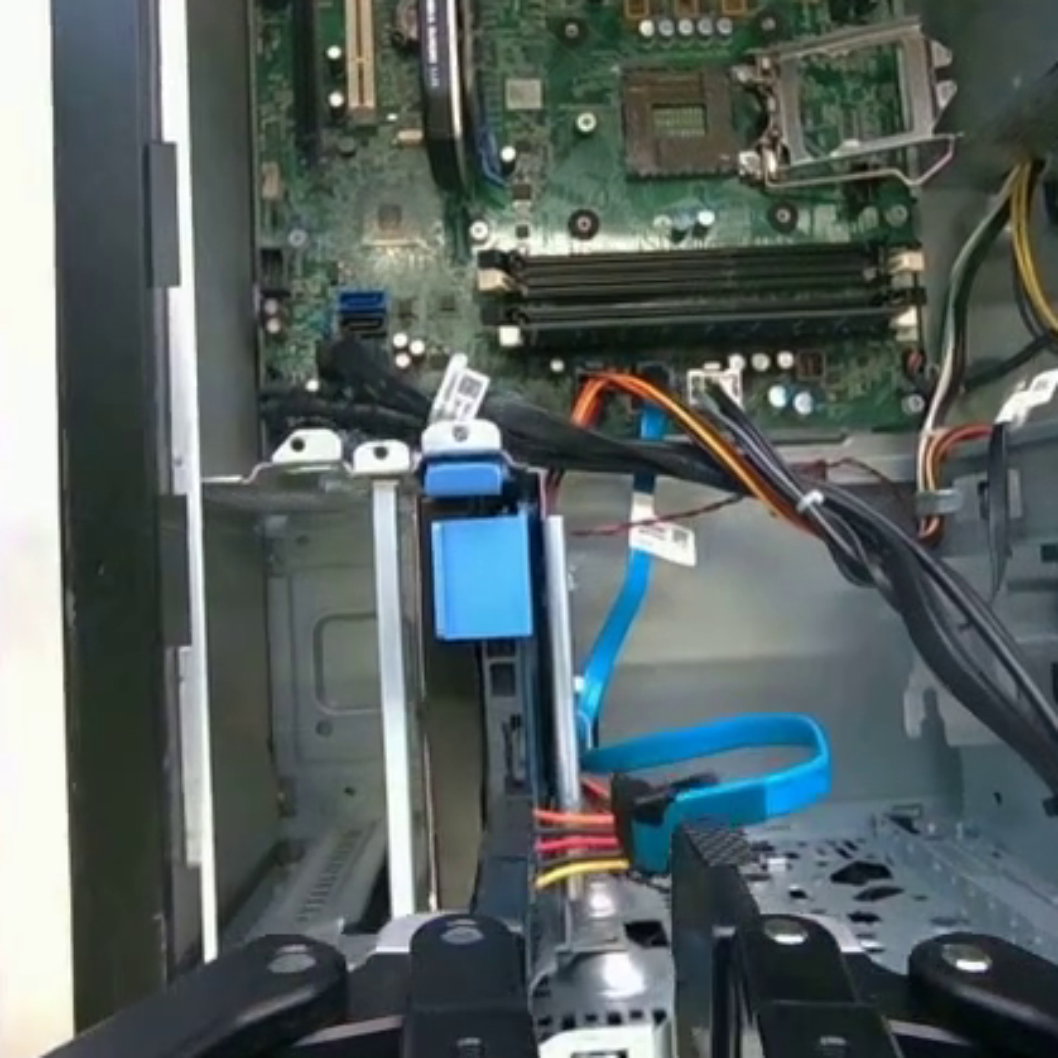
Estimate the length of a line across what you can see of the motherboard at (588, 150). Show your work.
Actual size ≈ 23.7 cm
Edges: (258, 150), (910, 150)
Size in pixels = 910 − 258 = 652 px
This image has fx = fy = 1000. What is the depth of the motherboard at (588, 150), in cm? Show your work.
Distance = focal length × actual size / size in pixels = 1000 × 23.7 / 652 = 36.3 cm
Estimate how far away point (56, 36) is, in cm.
20.8
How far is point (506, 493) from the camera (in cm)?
22.7
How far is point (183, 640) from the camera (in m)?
0.207
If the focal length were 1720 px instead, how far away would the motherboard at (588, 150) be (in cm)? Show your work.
Distance = focal length × actual size / size in pixels = 1720 × 23.7 / 652 = 62.5 cm
